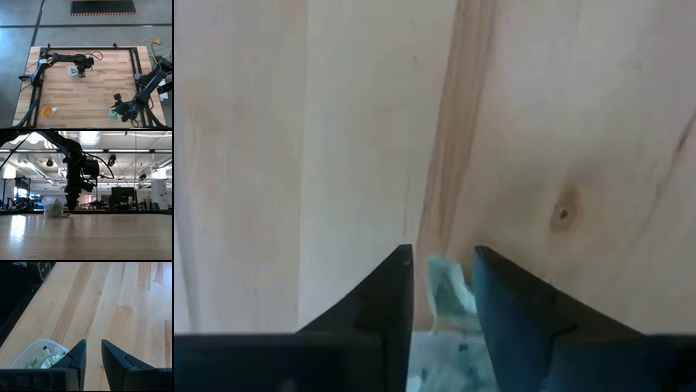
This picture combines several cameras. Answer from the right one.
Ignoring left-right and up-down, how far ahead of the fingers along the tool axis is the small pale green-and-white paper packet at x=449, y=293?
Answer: 1.5 centimeters
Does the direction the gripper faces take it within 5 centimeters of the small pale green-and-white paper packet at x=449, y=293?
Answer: Yep
